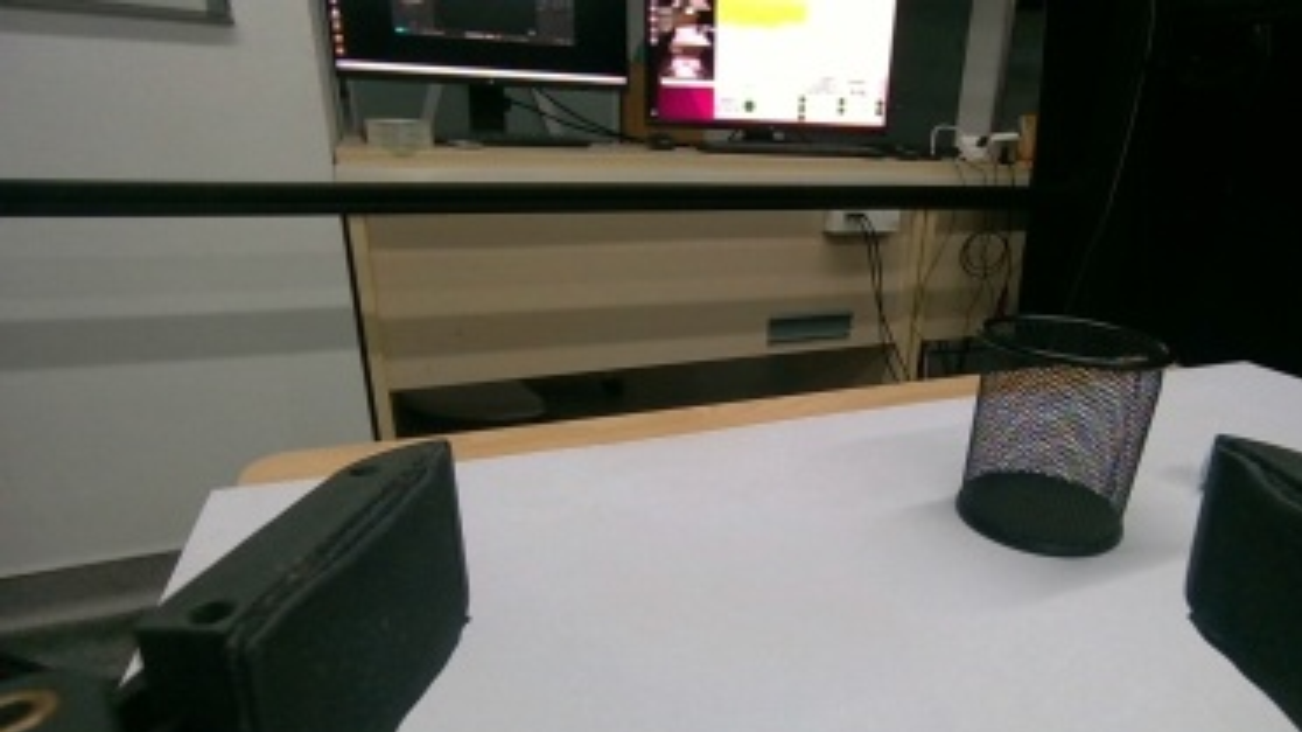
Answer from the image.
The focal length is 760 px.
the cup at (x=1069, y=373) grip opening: 74 mm
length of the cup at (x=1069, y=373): 124 mm
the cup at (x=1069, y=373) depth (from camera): 328 mm
